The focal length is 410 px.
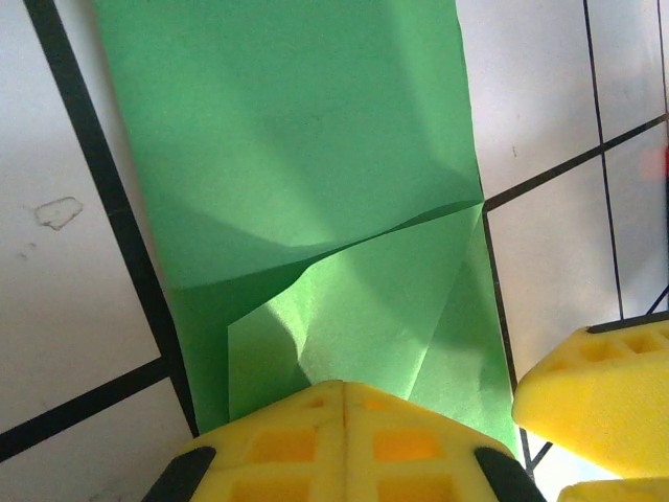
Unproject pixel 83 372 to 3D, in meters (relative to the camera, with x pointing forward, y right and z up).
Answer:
(0.066, -0.040, -0.019)

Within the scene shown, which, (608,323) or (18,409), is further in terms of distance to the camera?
(608,323)

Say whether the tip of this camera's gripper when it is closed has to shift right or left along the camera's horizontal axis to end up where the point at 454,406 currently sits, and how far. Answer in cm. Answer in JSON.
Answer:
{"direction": "right", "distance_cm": 3.5}

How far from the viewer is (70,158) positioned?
0.210 ft

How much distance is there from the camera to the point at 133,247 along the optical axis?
0.070 m

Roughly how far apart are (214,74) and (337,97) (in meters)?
0.029

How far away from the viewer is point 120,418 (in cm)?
6.9

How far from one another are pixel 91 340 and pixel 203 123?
42 mm

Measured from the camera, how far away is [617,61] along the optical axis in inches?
7.70

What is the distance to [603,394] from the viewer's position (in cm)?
11.9

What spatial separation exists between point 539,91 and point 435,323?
0.099 m

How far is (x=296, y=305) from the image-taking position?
88mm

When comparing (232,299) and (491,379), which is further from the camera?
(491,379)

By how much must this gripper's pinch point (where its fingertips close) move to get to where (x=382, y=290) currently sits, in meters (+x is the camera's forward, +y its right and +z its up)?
(0.010, 0.011, 0.025)

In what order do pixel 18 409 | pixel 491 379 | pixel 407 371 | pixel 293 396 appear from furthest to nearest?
pixel 491 379, pixel 407 371, pixel 293 396, pixel 18 409

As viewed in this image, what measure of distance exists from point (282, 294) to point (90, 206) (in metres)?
0.038

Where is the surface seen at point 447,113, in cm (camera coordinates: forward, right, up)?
(11.9, 3.3, 4.0)

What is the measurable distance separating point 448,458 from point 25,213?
73mm

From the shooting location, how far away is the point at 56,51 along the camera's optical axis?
0.063m

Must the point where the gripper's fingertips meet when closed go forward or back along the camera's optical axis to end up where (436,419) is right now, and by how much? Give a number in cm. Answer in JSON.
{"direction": "back", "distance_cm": 2.1}

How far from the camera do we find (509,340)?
0.467 ft

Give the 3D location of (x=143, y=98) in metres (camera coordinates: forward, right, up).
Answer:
(0.070, -0.032, 0.026)

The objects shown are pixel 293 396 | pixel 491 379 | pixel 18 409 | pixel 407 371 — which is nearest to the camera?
pixel 18 409

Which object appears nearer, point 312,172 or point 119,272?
point 119,272

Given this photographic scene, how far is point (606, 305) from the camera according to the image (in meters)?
0.194

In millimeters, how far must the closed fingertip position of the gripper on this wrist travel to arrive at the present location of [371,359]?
14

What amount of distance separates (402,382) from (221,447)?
0.189 ft
